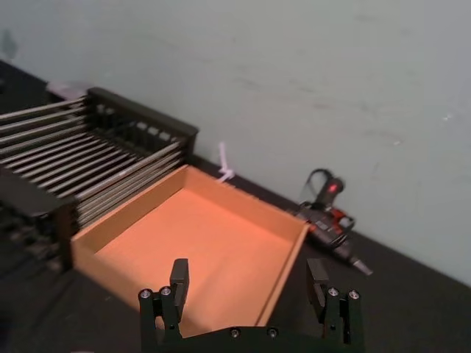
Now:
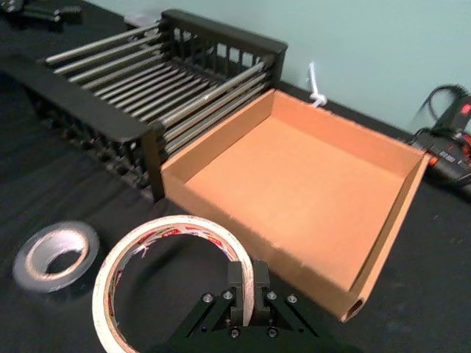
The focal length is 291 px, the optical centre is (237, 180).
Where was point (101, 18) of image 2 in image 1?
[20, 81]
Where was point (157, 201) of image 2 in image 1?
[64, 272]
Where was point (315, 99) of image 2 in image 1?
[223, 173]
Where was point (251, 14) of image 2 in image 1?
[170, 98]
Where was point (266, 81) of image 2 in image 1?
[180, 157]
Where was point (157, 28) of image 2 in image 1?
[81, 102]
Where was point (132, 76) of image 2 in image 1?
[50, 144]
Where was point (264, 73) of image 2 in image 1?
[179, 151]
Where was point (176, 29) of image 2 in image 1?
[100, 105]
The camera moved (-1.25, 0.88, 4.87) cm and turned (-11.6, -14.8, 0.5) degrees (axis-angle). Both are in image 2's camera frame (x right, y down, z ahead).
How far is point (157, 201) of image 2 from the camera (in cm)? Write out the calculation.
In image 1: (64, 272)
Lens distortion: small
Corrected for the turn = (64, 272) rotated by (11.6, 14.8, -0.5) degrees = (159, 205)
Parallax in y = 205 - 201 = 4 px, too small to triangulate
Depth by eye ≈ 28.8 cm
